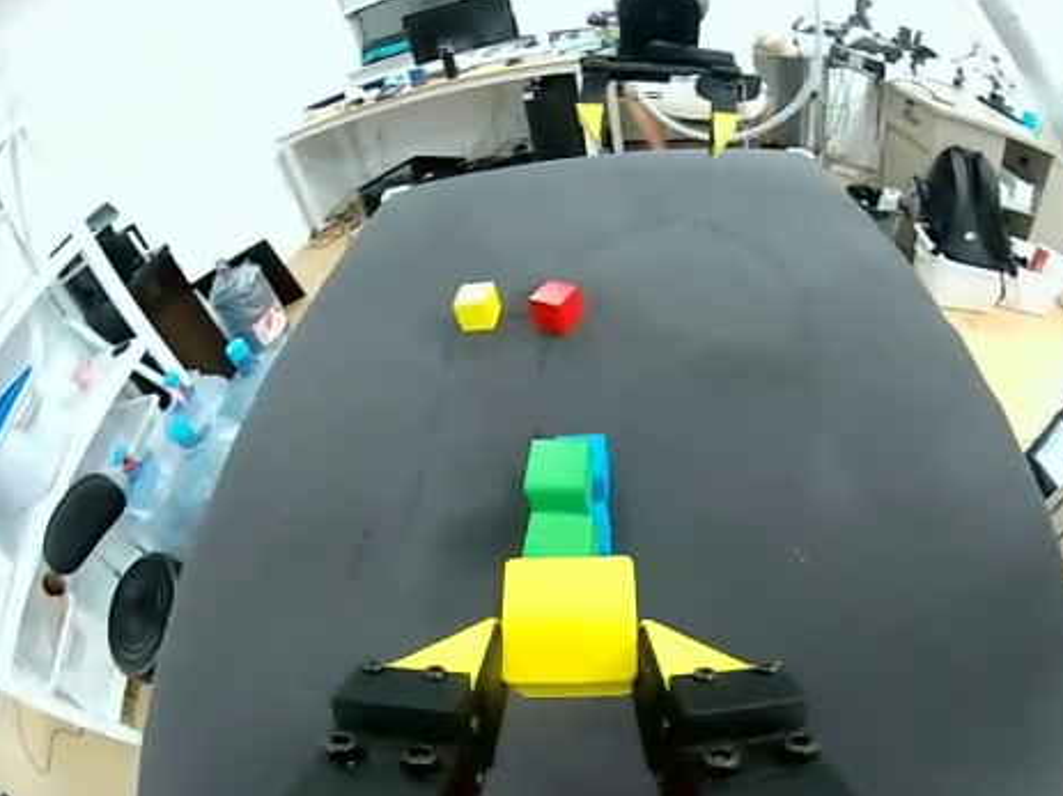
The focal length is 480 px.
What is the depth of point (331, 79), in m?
2.212
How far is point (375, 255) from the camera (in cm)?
55.1
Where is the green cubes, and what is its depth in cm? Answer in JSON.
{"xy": [556, 482], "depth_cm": 23.6}
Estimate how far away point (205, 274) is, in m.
1.570
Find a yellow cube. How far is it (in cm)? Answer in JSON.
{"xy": [565, 620], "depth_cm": 10.3}
